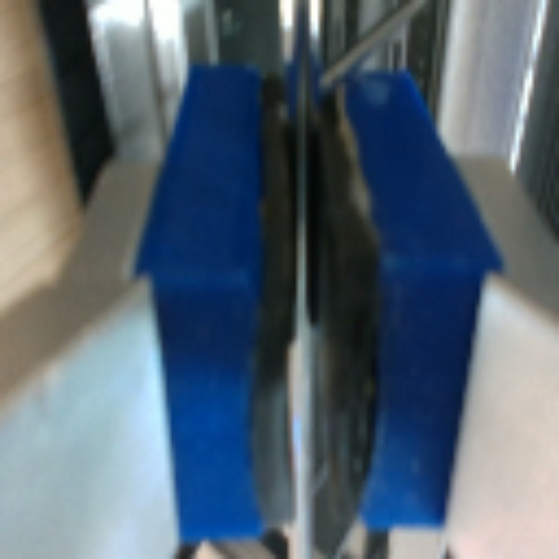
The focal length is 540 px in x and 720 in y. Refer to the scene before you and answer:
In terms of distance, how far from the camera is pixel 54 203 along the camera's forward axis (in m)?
0.153
